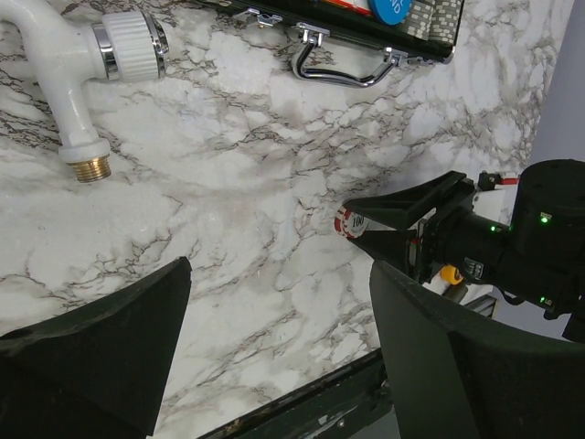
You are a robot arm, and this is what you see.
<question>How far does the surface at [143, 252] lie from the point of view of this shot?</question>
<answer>I'd say 275 mm.</answer>
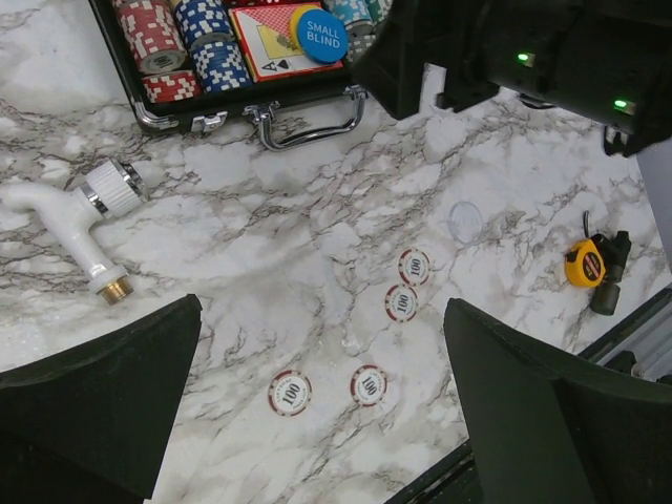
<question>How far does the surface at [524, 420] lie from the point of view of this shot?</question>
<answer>I'd say 87 mm.</answer>
